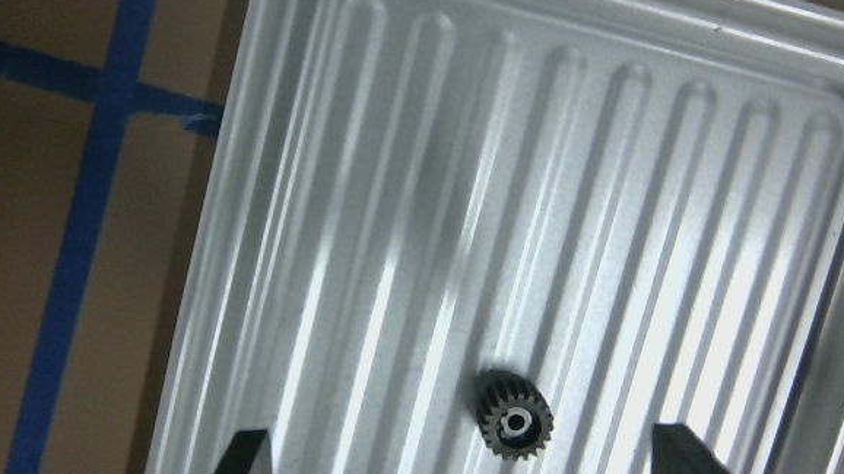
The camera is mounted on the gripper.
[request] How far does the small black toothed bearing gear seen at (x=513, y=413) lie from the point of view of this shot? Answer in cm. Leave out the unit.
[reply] 19.9
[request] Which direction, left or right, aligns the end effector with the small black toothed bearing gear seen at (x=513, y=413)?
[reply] right
